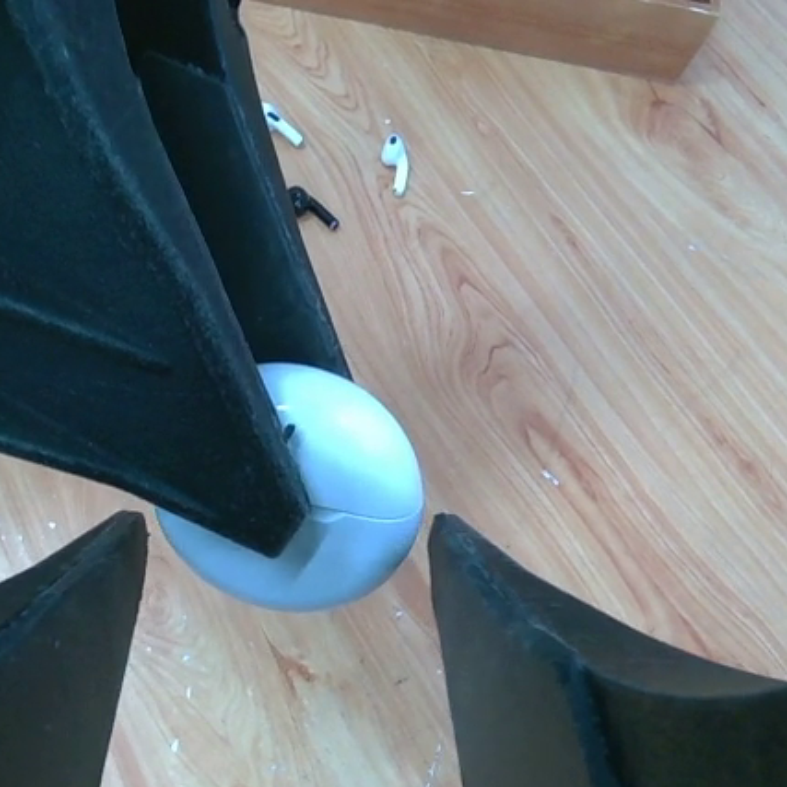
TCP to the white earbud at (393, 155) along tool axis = 29.0 centimeters
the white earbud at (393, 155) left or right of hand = Right
